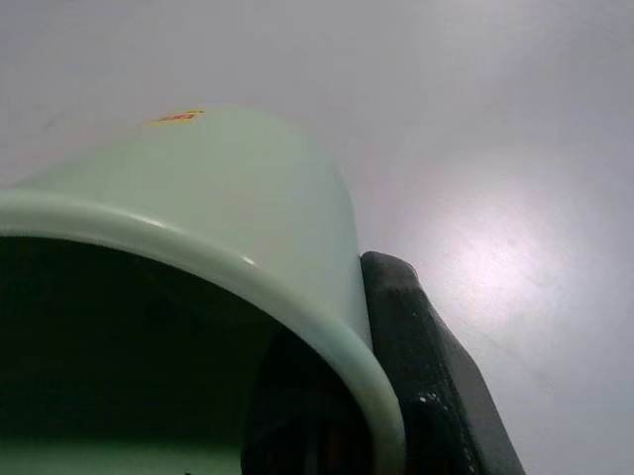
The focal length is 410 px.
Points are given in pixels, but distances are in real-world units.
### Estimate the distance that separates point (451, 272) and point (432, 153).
63 mm.

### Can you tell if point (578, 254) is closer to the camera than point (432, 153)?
Yes.

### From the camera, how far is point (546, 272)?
169 mm.

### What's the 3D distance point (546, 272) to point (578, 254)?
15 mm.

